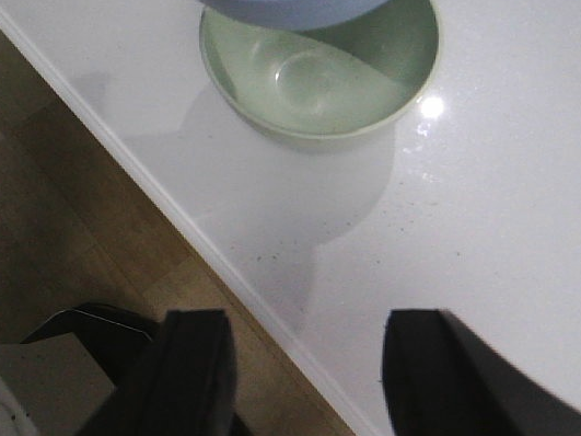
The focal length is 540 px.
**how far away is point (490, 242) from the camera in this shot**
Roughly 0.318m

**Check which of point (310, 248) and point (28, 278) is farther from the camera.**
Point (28, 278)

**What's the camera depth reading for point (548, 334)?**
Roughly 0.301m

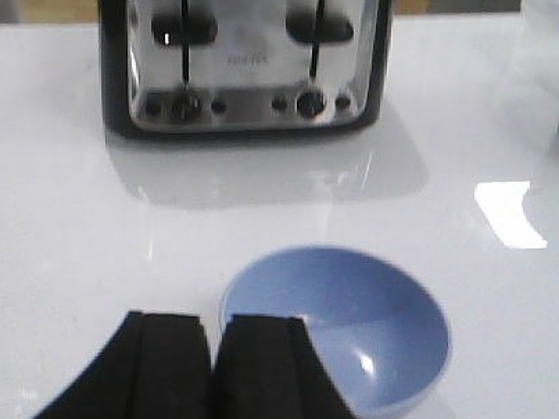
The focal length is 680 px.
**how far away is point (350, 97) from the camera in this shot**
Roughly 0.629m

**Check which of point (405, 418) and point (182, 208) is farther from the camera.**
Point (182, 208)

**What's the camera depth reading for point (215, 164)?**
Roughly 0.618m

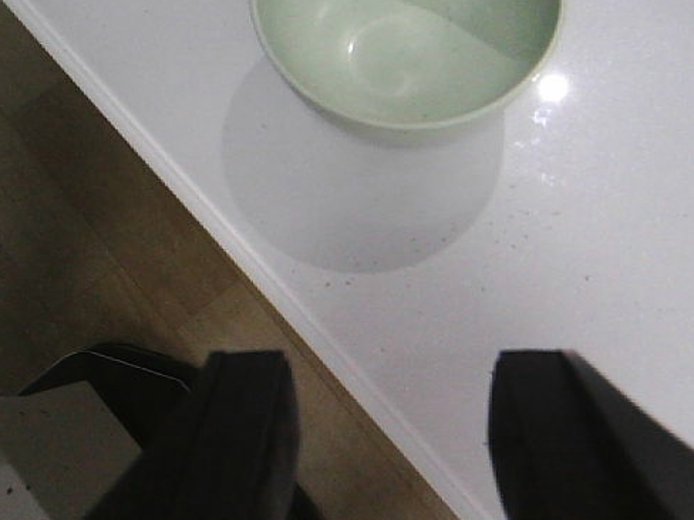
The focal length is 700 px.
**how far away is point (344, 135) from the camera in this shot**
Roughly 0.337m

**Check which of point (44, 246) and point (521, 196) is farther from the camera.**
Point (44, 246)

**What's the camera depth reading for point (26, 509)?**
Roughly 0.634m

